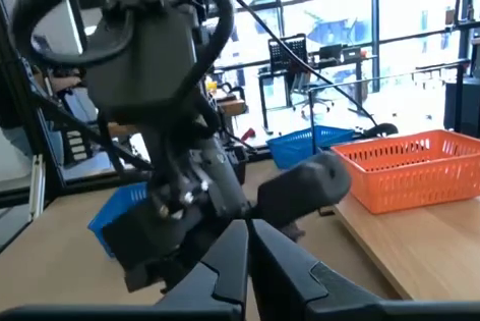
Input: Left or right: where is the orange basket seen at (424, 168) relative to the jaws?
Output: right
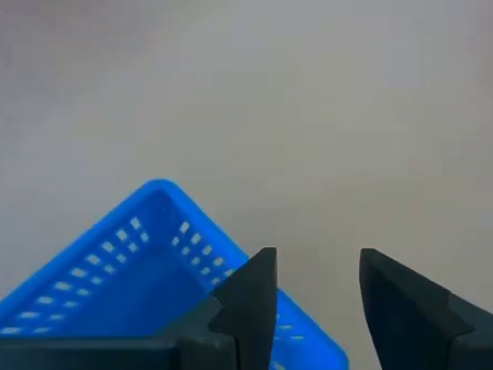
Input: Left or right: where is the blue basket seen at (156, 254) relative to the jaws?
Output: left
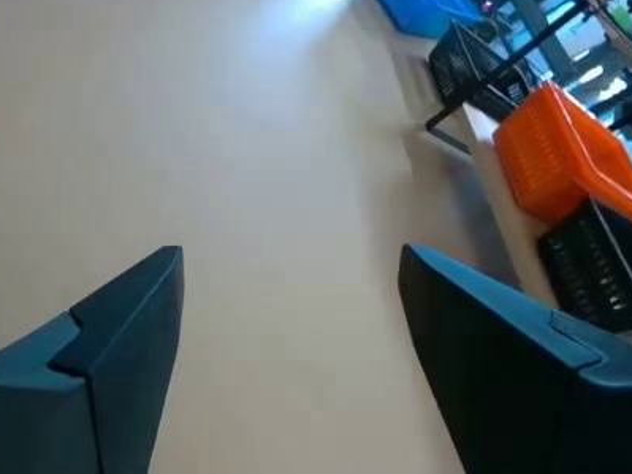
Input: Left or right: where is the orange basket seen at (564, 157) relative to the jaws?
Output: right
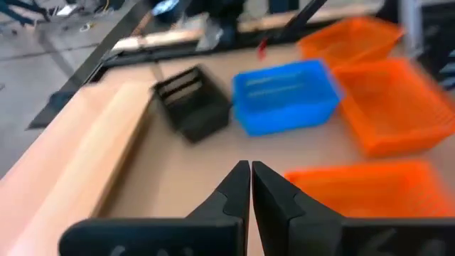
Input: Left or right: where is the black basket seen at (195, 102) relative to the jaws?
Output: left
